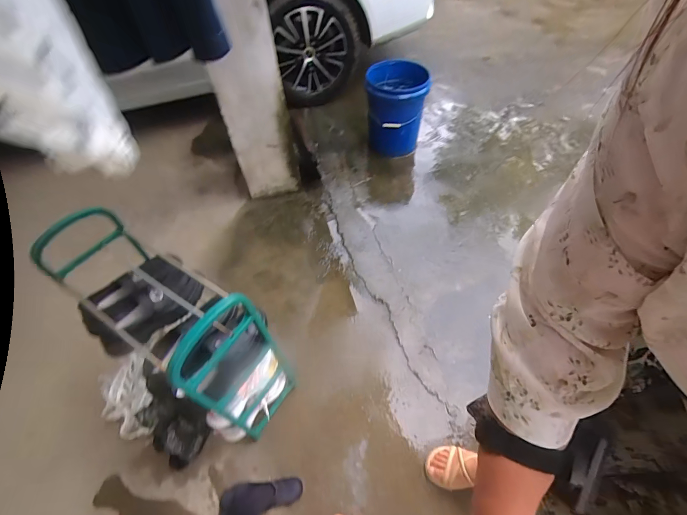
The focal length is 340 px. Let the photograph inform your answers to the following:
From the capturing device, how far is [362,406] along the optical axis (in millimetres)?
1068

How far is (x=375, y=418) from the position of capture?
41.07 inches

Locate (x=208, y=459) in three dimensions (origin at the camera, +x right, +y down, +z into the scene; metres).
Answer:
(-0.397, 0.596, 0.994)

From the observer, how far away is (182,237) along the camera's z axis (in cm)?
151.2

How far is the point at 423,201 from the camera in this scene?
5.485 feet

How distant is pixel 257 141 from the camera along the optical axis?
1400mm

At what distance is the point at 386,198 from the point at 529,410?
4.740 feet

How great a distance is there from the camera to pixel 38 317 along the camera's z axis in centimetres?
102.4

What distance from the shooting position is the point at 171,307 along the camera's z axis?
84.5 cm

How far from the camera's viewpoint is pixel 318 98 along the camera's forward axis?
2.160 m

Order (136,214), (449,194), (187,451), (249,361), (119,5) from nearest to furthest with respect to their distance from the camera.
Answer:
(119,5)
(249,361)
(187,451)
(136,214)
(449,194)

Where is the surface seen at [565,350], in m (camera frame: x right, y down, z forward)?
(0.186, 0.078, 0.283)

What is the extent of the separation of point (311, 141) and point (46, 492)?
1.913m

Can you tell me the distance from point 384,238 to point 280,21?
3.957ft

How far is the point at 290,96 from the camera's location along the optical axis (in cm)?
203.2

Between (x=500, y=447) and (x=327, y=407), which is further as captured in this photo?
(x=327, y=407)

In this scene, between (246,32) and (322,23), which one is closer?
(246,32)

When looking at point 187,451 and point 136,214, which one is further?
point 136,214

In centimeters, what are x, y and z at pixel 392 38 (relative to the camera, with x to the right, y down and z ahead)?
(32.3, -144.1, 221.2)

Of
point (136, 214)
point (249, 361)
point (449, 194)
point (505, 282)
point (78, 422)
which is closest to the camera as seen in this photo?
point (249, 361)

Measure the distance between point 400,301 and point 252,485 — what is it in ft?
2.459

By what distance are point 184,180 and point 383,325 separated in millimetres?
1212

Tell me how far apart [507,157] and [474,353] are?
1121mm
